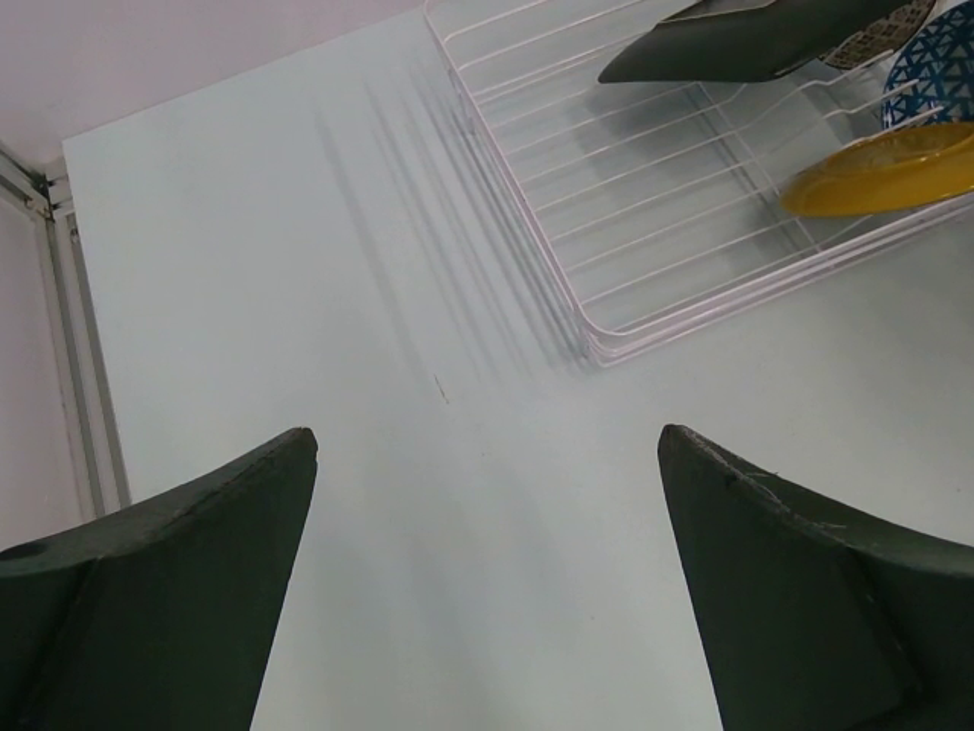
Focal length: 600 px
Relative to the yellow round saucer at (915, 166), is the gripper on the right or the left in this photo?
left

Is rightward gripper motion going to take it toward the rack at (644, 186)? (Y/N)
Y.

